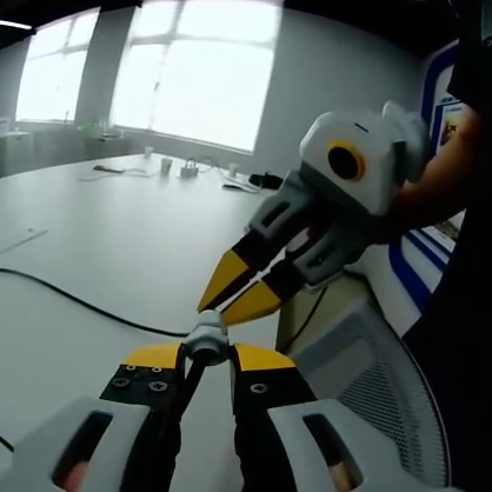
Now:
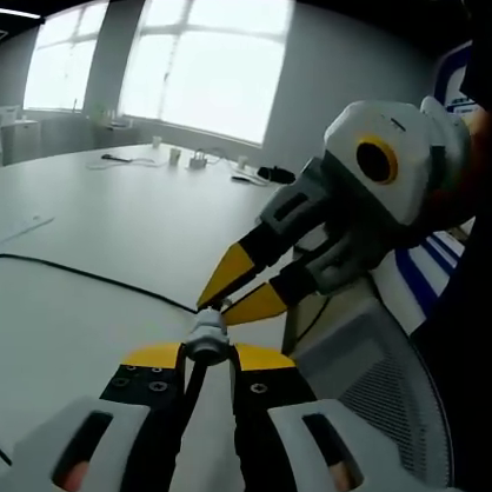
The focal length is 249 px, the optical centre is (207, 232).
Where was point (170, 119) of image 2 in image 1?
[161, 129]
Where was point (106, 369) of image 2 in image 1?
[102, 375]
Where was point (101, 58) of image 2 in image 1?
[92, 69]
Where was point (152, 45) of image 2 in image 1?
[142, 55]
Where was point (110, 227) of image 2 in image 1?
[103, 238]
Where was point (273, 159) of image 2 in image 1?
[264, 166]
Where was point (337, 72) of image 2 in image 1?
[325, 77]
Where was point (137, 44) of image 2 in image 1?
[127, 54]
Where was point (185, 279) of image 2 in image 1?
[178, 287]
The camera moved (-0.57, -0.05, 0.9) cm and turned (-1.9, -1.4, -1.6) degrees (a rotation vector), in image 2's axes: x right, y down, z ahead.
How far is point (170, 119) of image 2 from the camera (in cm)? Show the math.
Same point in image 1: (161, 129)
Lens distortion: too large to triangulate
Estimated depth ≈ 261.4 cm
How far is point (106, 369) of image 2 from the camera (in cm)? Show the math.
Same point in image 1: (102, 375)
Lens distortion: too large to triangulate
Estimated depth ≈ 25.8 cm
